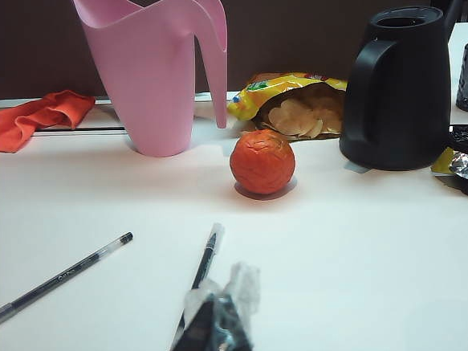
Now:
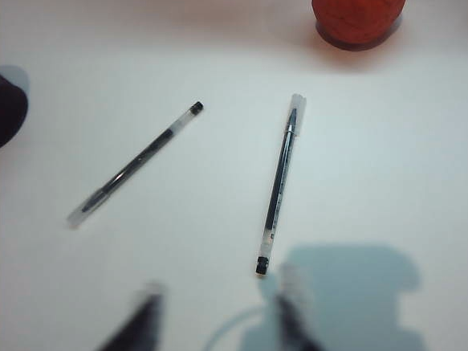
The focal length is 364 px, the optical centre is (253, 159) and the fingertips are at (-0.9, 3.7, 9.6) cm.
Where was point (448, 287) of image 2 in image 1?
out of view
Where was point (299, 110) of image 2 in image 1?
[218, 234]
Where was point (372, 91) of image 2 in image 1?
[277, 222]
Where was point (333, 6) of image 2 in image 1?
[244, 161]
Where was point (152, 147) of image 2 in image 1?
[75, 268]
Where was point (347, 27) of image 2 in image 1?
[254, 176]
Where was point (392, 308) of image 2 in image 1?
out of view
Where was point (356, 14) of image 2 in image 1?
[260, 165]
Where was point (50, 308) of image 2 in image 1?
out of view
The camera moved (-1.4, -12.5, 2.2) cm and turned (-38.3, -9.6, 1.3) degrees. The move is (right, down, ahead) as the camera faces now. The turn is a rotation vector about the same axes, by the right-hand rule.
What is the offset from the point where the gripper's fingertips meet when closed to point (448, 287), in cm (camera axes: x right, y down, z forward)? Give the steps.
In image 1: out of view, so can't triangulate
Depth: about 23.5 cm
Right of the camera = (x - centre x) * depth / focal length = (448 - 253) * 23.5 / 364 = 12.6 cm
Down from the camera = (y - centre y) * depth / focal length = (287 - 159) * 23.5 / 364 = 8.3 cm
Offset = (right, down, depth) - fingertips = (12.6, 8.3, 23.5) - (-0.9, 3.7, 9.6) = (13.5, 4.6, 13.9) cm
Between the fingers? no
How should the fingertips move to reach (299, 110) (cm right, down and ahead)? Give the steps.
In image 1: (218, 234)
Lens distortion: small
Corrected for the turn = (218, 234) rotated by (38.3, 9.6, -1.3) degrees = (280, -24)
Disparity in y = -24 - 110 = -134 px
Pixels from centre = -24 - 159 = -183 px
Depth = (focal length * move down - pixels from centre * move ahead) / disparity = (364 * (-12.5) - (-183) * 2.2) / (-134) = (-4550 - (-402.6)) / (-134) = -4147.4 / (-134) = 31.0 cm
Right of the camera = (x - centre x) * depth / focal length = (299 - 253) * 31.0 / 364 = 3.9 cm
Down from the camera = (y - centre y) * depth / focal length = (110 - 159) * 31.0 / 364 = -4.2 cm
Offset = (right, down, depth) - fingertips = (3.9, -4.2, 31.0) - (-0.9, 3.7, 9.6) = (4.8, -7.9, 21.4) cm
Between the fingers? no
